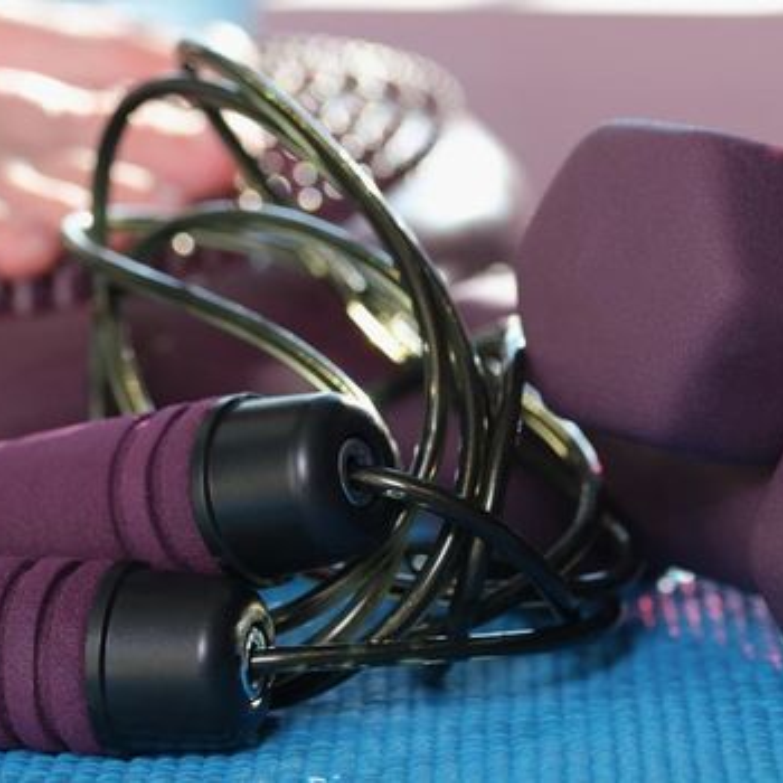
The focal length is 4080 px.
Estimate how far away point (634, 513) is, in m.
0.829
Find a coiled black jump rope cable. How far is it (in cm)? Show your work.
Location: (426, 343)
Endpoints: (137, 86), (542, 649)
Size in the image = √((542 - 137)² + (649 - 86)²) = 694 px
Real size ≈ 13.5 cm
Distance from the camera = focal length · real size / size in the image = 4080 · 13.5 / 694 = 79.4 cm
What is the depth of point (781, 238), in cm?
73.8
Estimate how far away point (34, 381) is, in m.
0.916
